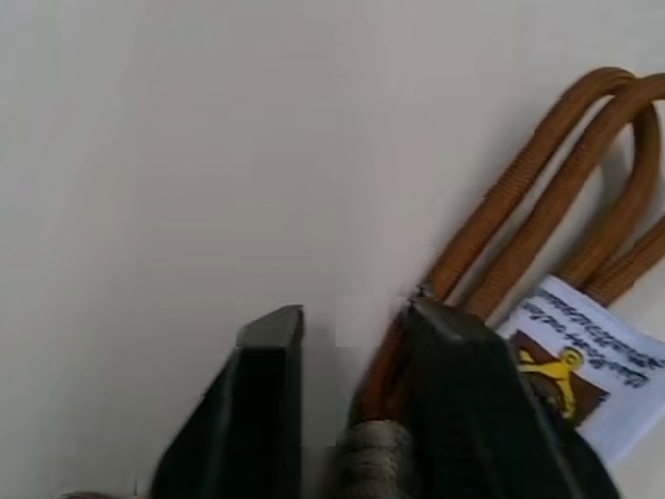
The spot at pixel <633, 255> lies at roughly 0.104 meters from the camera.
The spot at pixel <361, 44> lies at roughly 0.141 meters from the camera.
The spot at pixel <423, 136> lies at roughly 0.125 meters from the camera.
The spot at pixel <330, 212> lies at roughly 0.117 meters from the camera.
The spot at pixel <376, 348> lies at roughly 0.103 meters from the camera.
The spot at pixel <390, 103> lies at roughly 0.130 meters from the camera.
